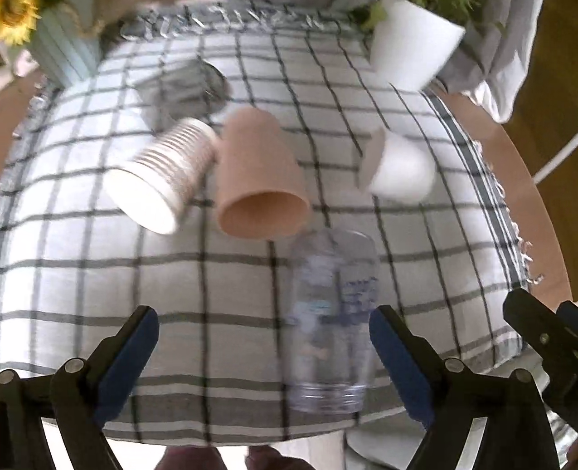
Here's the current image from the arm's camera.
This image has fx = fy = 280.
1. What's the camera depth reading for the spot at (478, 200)? Roughly is fine. Answer in a sentence.
The spot at (478, 200) sits about 316mm away.
2. What's the camera depth reading for the spot at (161, 160)? Roughly is fine. Answer in a sentence.
The spot at (161, 160) sits about 194mm away.
3. What's the camera depth reading for the spot at (342, 175)? Roughly is fine. Answer in a sentence.
The spot at (342, 175) sits about 291mm away.
4. What's the camera depth reading for the spot at (82, 135)? Roughly is fine. Answer in a sentence.
The spot at (82, 135) sits about 262mm away.
5. What's the camera depth reading for the spot at (205, 144)? Roughly is fine. Answer in a sentence.
The spot at (205, 144) sits about 228mm away.
6. What's the camera depth reading for the spot at (90, 193)? Roughly is fine. Answer in a sentence.
The spot at (90, 193) sits about 235mm away.
7. Give me the depth of the spot at (259, 270). Roughly is fine. Answer in a sentence.
The camera is 235mm from the spot at (259, 270).
